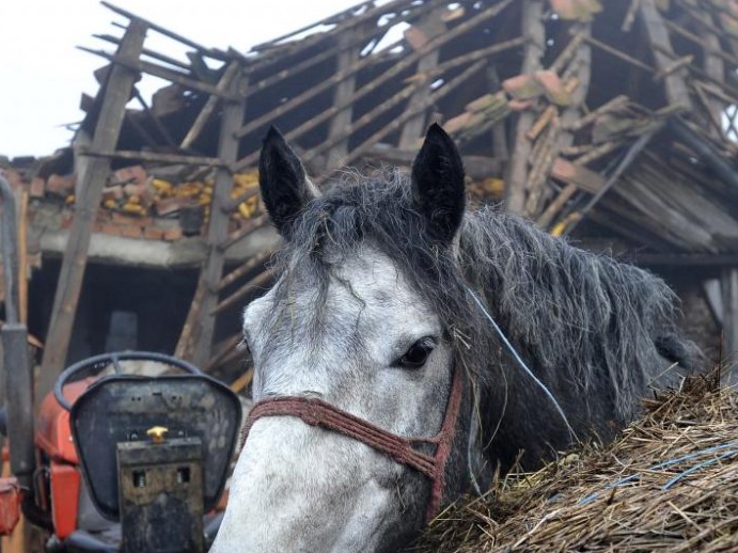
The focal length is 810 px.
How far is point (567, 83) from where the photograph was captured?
25.6 feet

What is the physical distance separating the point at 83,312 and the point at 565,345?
6694 millimetres

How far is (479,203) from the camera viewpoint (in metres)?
3.13

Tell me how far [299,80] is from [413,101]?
1.52 meters

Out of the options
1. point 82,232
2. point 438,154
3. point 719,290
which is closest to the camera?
point 438,154

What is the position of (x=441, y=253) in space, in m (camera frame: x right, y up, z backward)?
(0.20, 0.06, -2.24)

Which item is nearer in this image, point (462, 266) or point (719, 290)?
point (462, 266)

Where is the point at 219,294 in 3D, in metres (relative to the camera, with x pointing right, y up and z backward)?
(-1.36, -0.16, -7.32)

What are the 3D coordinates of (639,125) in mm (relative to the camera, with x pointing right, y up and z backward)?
(2419, 1343, -7422)

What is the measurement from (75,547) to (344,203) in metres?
1.99

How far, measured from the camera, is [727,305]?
318 inches

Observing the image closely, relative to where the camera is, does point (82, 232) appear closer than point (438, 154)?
No

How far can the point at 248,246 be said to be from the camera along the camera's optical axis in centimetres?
737

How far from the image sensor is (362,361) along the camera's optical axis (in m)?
1.96

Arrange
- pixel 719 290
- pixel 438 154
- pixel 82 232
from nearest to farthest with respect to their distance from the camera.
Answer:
pixel 438 154 < pixel 82 232 < pixel 719 290

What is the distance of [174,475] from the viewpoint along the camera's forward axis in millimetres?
2941

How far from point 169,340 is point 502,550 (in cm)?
747

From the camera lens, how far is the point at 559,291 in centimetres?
260

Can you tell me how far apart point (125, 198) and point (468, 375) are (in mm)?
5801

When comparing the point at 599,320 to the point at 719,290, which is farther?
the point at 719,290

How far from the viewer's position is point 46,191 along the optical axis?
23.8ft

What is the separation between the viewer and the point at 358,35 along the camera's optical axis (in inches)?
315

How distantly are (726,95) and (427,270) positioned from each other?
7.45 m
